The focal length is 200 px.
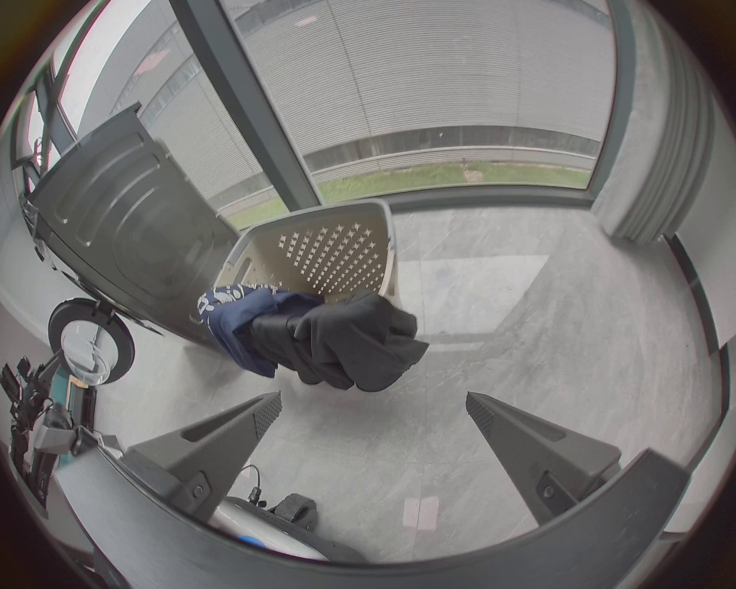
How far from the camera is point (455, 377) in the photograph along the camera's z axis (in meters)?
0.490

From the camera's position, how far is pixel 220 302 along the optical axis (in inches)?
13.33

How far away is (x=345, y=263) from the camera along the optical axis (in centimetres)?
53.9

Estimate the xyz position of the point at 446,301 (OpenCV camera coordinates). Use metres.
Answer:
(0.246, 0.026, 0.608)

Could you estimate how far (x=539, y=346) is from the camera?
0.457 m

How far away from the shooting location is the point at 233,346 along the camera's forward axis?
312 mm

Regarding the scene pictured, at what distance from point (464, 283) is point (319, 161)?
2.516 ft

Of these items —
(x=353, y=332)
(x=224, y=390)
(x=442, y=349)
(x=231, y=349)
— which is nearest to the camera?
(x=353, y=332)

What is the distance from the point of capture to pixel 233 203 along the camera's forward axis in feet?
3.025

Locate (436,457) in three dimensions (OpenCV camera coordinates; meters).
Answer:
(0.172, 0.414, 0.398)

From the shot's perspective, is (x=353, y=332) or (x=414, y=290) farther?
(x=414, y=290)

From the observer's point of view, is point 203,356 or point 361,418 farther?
point 203,356

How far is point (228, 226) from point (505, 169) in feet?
3.710

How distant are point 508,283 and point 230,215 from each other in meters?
1.422

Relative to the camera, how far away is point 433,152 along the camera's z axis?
2.235 feet

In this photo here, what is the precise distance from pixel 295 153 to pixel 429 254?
700mm

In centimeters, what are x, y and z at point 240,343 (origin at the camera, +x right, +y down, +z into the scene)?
(-22.2, 8.7, 30.6)

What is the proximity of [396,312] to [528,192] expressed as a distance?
37.28 inches

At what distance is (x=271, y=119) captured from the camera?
1.814 feet

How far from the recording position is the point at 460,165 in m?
0.712

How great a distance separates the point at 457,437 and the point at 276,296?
1.824 ft

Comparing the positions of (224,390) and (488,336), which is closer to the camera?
(488,336)

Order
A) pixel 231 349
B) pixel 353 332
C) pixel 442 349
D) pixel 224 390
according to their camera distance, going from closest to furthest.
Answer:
1. pixel 353 332
2. pixel 231 349
3. pixel 442 349
4. pixel 224 390
